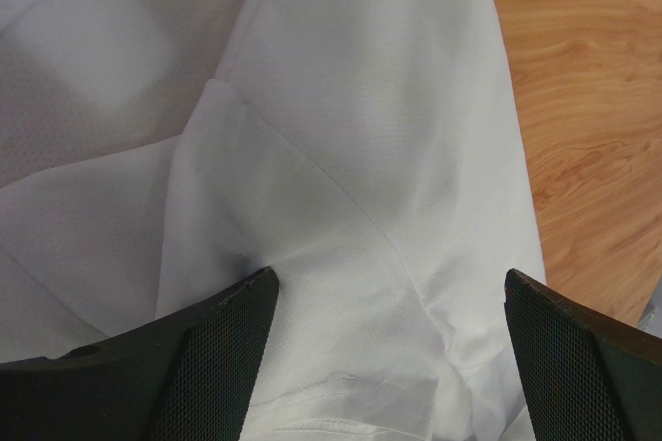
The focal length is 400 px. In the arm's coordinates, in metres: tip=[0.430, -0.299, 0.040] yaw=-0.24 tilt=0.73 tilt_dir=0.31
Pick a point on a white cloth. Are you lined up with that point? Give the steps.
White cloth: at (337, 176)
Where the gripper would land if lowered straight down: (358, 250)
Gap right in the image ≈ -0.006 m
Gap up in the image ≈ 0.033 m
Image right, in the arm's axes = (cos(yaw), sin(yaw)) = (cos(-0.24), sin(-0.24)) = (0.971, -0.238)
Image up, in the arm's axes = (-sin(yaw), cos(yaw)) = (0.238, 0.971)
Move = gap right × image right + gap up × image up = -0.006 × (0.971, -0.238) + 0.033 × (0.238, 0.971) = (0.002, 0.033) m
New position = tip + move = (0.430, -0.299) + (0.002, 0.033) = (0.432, -0.266) m
Distance to move = √(0.002² + 0.033²) = 0.033 m
Lined up (within 0.02 m)? 0.033 ≥ 0.02, so no
